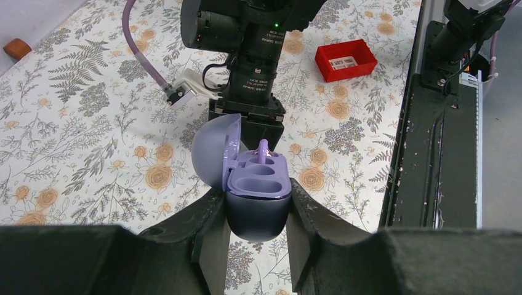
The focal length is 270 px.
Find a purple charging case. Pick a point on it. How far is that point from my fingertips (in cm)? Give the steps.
Where the fingertips would meet: at (258, 183), depth ≈ 14.9 cm
Purple charging case: at (248, 173), depth ≈ 11.4 cm
Ahead = object depth - fingertip depth = 11.4 - 14.9 = -3.5 cm
Right of the fingertips ≈ -0.4 cm
Down from the fingertips ≈ -0.9 cm
Distance = √(ahead² + right² + down²) = √((-3.5)² + (-0.4)² + (-0.9)²) = 3.6 cm
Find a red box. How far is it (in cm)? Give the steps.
Position in the image: (336, 52)
Opposite edges: (317, 65), (373, 55)
Span in pixels = √((373 - 317)² + (65 - 55)²) = 57 px
True span ≈ 11.0 cm
Distance from the camera = focal length · true span / span in pixels = 270 · 11.0 / 57 = 52.1 cm
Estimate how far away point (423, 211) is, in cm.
39.9
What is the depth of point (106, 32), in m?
0.542
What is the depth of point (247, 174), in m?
0.113
